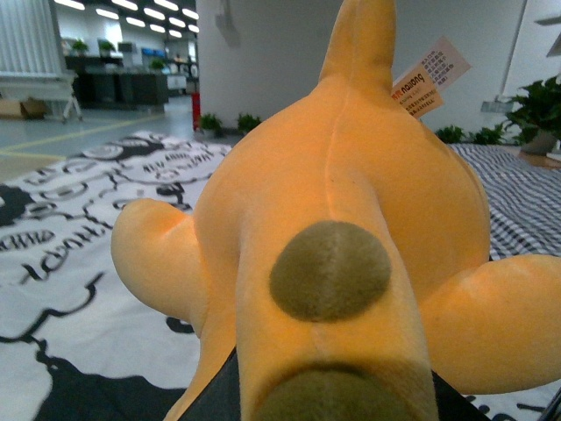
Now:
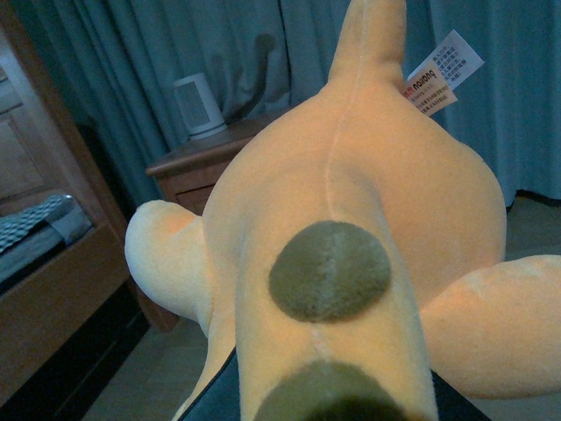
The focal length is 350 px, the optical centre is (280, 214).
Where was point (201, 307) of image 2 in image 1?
moved
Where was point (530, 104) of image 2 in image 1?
hidden
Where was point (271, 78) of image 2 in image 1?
hidden
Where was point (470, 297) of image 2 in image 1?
moved
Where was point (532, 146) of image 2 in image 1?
hidden
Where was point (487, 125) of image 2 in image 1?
hidden
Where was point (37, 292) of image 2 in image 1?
out of view
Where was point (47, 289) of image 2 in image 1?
out of view
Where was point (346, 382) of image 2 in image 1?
on the gripper
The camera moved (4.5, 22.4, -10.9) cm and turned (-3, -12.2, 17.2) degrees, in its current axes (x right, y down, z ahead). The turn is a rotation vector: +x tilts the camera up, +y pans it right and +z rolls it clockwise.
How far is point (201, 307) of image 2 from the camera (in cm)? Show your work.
Same point in image 1: it moved, so can't triangulate
Estimated depth ≈ 13.4 cm
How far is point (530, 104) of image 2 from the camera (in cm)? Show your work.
Same point in image 1: hidden, so can't triangulate
Estimated depth ≈ 96.1 cm
